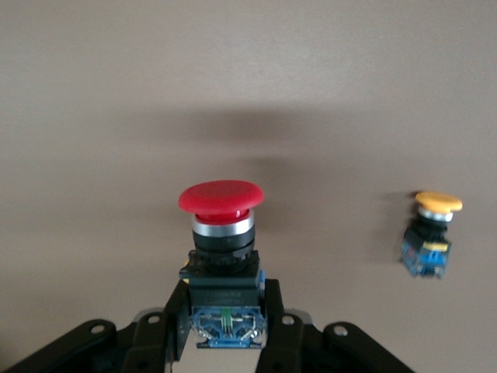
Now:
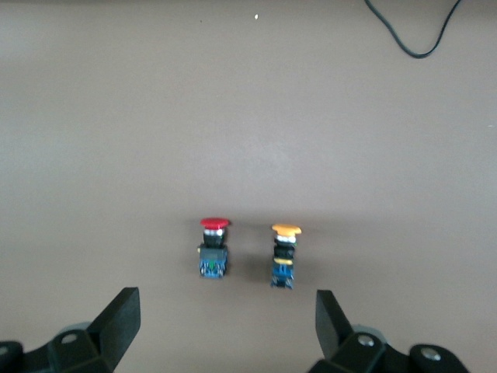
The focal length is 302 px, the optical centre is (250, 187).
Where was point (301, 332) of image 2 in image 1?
[428, 317]
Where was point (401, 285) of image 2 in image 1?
out of view
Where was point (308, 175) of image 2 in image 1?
[471, 121]
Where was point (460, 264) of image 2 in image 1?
out of view
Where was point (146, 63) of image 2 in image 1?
out of view
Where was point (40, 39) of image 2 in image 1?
out of view
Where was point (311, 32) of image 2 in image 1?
out of view
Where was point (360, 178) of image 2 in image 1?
out of view
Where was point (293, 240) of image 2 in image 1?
[449, 218]
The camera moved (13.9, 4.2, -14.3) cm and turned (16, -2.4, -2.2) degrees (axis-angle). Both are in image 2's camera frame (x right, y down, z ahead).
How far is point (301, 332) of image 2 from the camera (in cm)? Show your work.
Same point in image 1: (428, 317)
Lens distortion: small
Corrected for the turn = (428, 317) rotated by (-16, 2.4, 2.2) degrees = (475, 450)
Parallax in x = 475 - 301 = 174 px
Pixels from centre = 475 - 250 = 225 px
Depth = (focal length · move right - pixels from centre · move ahead) / parallax = (302 · 13.9 - 225 · (-14.3)) / 174 = (4197.8 - (-3217.5)) / 174 = 7415.3 / 174 = 42.6 cm
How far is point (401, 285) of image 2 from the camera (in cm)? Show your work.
Same point in image 1: out of view, so can't triangulate
Depth by eye ≈ 41.1 cm
